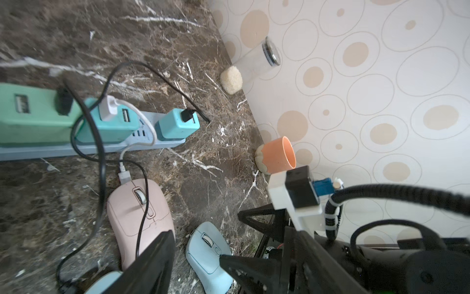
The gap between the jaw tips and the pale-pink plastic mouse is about 14 centimeters.
